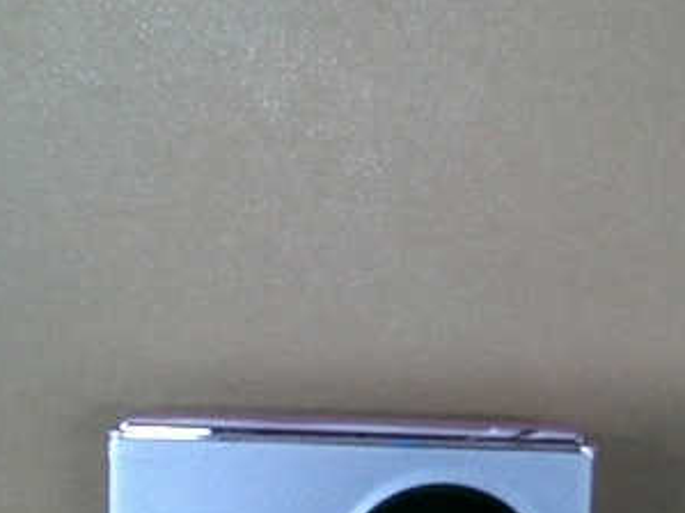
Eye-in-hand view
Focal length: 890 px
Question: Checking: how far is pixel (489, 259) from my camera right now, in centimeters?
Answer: Around 14.8 centimeters.

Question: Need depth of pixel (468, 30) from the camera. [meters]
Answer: 0.149 meters or so.

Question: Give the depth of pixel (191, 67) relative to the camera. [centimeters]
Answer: Roughly 15.4 centimeters from the viewpoint.

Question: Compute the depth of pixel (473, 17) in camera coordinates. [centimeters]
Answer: Its depth is about 14.9 centimeters.

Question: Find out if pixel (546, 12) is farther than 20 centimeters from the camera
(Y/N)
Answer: N

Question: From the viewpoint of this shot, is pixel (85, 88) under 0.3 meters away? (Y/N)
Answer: Y

